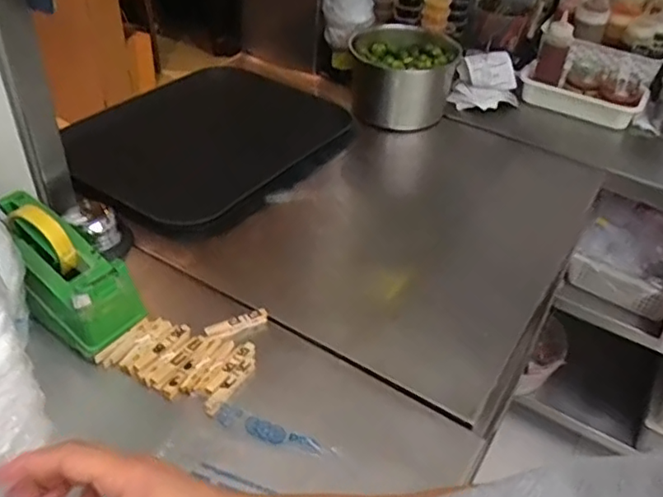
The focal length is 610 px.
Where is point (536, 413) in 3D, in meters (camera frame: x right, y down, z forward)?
(0.509, 0.410, 1.504)

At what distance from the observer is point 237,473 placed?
1.829ft

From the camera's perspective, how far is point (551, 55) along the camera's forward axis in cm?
118.9

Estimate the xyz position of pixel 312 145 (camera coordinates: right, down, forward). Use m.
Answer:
(-0.034, -0.186, 1.088)

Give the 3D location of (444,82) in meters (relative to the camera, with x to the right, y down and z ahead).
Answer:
(0.197, -0.290, 1.058)

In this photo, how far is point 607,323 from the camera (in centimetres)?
124.7

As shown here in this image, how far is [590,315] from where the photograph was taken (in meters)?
1.258

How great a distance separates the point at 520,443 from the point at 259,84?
3.511 feet

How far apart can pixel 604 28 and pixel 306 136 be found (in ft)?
2.036

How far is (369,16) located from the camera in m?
1.113

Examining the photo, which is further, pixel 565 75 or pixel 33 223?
pixel 565 75

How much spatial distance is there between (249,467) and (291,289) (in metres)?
0.550

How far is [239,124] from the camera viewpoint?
1.125 meters

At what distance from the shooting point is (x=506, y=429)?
1531mm

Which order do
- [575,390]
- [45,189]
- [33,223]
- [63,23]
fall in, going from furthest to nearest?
[63,23] > [575,390] > [45,189] > [33,223]

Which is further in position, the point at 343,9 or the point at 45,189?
the point at 343,9

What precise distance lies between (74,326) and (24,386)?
0.870 feet

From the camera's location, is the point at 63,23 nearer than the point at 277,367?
No

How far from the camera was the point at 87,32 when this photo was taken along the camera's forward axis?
2.258 meters

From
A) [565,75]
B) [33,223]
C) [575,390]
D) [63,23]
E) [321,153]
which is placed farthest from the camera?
[63,23]

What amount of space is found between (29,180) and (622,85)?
3.335 feet

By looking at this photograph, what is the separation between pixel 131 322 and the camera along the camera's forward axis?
25.40 inches

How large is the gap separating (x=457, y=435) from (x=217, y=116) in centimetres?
75.5
